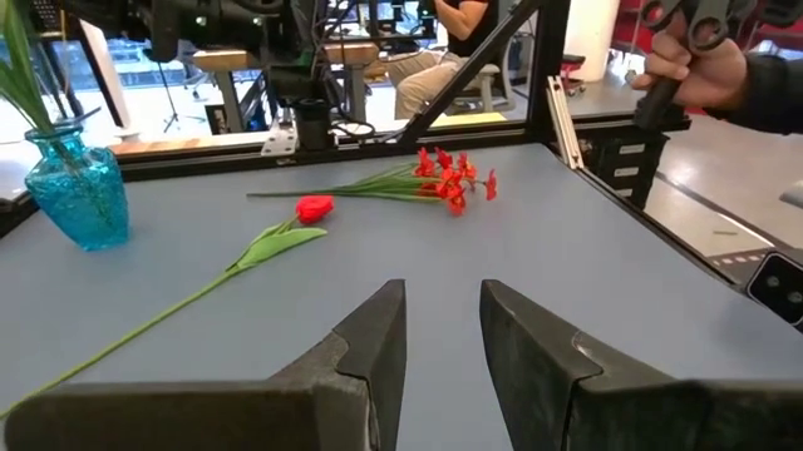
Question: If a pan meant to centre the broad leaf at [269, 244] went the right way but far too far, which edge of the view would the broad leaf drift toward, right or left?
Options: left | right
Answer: right

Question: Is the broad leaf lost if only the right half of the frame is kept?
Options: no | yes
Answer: yes

